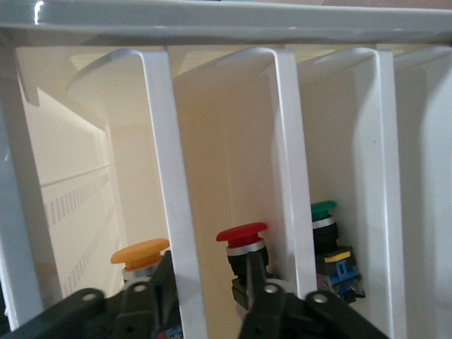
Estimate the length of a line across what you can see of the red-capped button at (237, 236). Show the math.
True span ≈ 3.1 cm
Endpoints: (220, 241), (262, 230)
Apparent span = √((262 - 220)² + (241 - 230)²) = 43 px
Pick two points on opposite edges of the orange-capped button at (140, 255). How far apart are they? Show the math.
True span ≈ 3.2 cm
Endpoints: (115, 263), (164, 249)
Apparent span = √((164 - 115)² + (263 - 249)²) = 51 px
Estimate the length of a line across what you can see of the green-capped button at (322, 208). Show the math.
True span ≈ 1.4 cm
Endpoints: (321, 201), (325, 218)
Apparent span = √((325 - 321)² + (218 - 201)²) = 17 px
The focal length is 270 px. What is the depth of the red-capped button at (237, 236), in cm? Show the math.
Distance from the camera = focal length · true span / apparent span = 270 · 3.1 / 43 = 19.5 cm
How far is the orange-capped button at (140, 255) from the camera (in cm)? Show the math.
Distance from the camera = focal length · true span / apparent span = 270 · 3.2 / 51 = 16.9 cm
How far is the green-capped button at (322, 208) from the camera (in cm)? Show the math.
Distance from the camera = focal length · true span / apparent span = 270 · 1.4 / 17 = 22.2 cm
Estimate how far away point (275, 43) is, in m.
0.15
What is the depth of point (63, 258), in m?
0.17
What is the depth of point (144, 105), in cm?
24.7
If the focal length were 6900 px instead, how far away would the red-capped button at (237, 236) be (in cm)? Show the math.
Distance from the camera = focal length · true span / apparent span = 6900 · 3.1 / 43 = 497.4 cm
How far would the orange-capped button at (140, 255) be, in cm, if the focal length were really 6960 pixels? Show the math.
Distance from the camera = focal length · true span / apparent span = 6960 · 3.2 / 51 = 436.7 cm
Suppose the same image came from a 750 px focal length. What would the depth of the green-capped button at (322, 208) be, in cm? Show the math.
Distance from the camera = focal length · true span / apparent span = 750 · 1.4 / 17 = 61.8 cm
